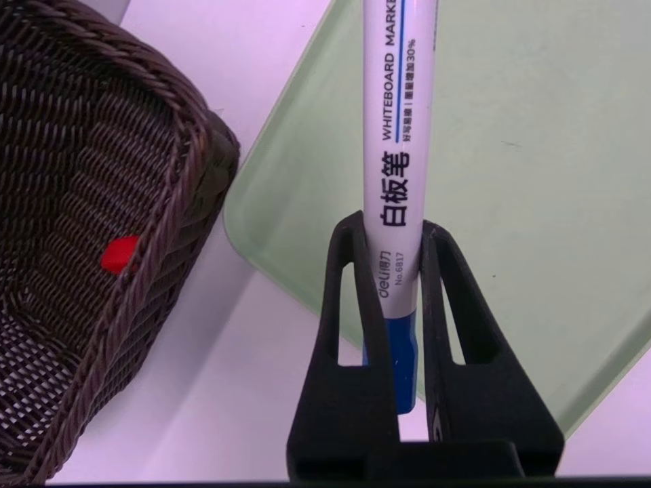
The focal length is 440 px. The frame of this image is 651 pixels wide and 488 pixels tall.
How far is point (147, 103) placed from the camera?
0.346m

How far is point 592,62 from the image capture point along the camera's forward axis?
0.760 ft

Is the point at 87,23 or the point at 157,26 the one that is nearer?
the point at 87,23

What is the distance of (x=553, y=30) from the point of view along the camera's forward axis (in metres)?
0.239

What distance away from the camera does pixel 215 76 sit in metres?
0.337

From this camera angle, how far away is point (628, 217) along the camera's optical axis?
0.229 meters

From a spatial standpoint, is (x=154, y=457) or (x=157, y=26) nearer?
(x=157, y=26)

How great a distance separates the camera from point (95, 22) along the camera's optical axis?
0.233m

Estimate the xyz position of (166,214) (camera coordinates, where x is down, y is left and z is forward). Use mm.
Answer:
(-15, 81, 231)

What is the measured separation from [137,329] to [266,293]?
0.298 ft

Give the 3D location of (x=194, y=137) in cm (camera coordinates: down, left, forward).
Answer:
(-5.3, 6.4, 22.1)

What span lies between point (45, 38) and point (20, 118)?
0.063m

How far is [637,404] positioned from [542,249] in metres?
0.103

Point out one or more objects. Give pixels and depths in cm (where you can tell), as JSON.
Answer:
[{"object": "white marker pen", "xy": [397, 135], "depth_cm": 8.7}, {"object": "red rubber duck", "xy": [119, 253]}]

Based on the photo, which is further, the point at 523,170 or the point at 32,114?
the point at 32,114

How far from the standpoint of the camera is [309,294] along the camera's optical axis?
311 mm

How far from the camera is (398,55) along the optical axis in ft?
0.265

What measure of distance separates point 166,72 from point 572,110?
21.9 centimetres
